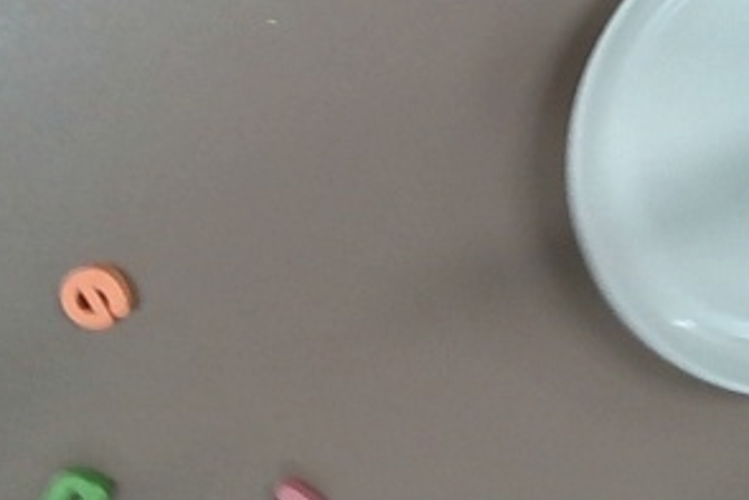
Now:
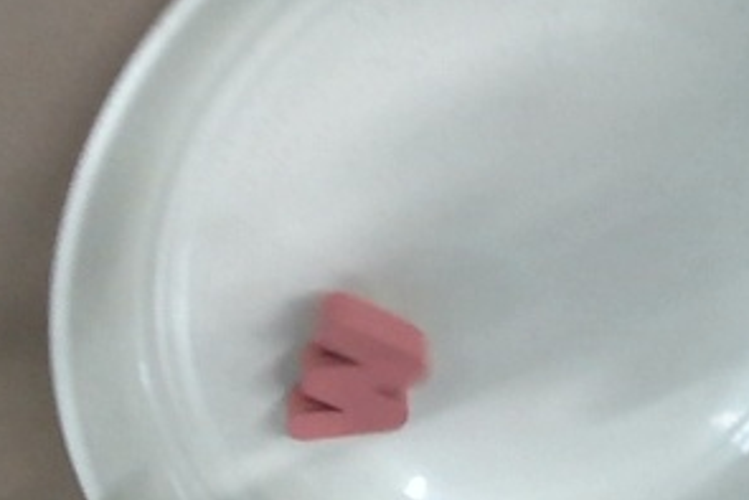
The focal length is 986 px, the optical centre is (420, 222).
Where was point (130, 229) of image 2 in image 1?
[608, 73]
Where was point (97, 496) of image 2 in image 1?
[579, 207]
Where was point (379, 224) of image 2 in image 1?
[721, 86]
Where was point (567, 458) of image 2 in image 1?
out of view
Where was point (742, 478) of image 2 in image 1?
out of view
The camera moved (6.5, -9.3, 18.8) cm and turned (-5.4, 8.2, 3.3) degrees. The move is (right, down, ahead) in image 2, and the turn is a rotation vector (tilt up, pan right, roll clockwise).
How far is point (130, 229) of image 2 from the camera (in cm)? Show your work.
Match in image 1: (608, 73)
Lens distortion: small
Without the rotation = (608, 73) rotated by (5.4, -8.2, -3.3) degrees = (455, -27)
Disparity in x = 455 - 130 = 325 px
Pixels from centre = 455 - 420 = 35 px
Depth = (focal length * move right - pixels from centre * move ahead) / disparity = (986 * 6.5 - 35 * 18.8) / 325 = (6409 - 658) / 325 = 5751 / 325 = 17.7 cm
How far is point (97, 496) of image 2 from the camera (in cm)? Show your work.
Match in image 1: (579, 207)
Lens distortion: small
Without the rotation = (579, 207) rotated by (5.4, -8.2, -3.3) degrees = (433, 109)
Disparity in y = 109 - 496 = -387 px
Pixels from centre = 109 - 222 = -113 px
Depth = (focal length * move down - pixels from centre * move ahead) / disparity = (986 * (-9.3) - (-113) * 18.8) / (-387) = (-9169.8 - (-2124.4)) / (-387) = -7045.4 / (-387) = 18.2 cm
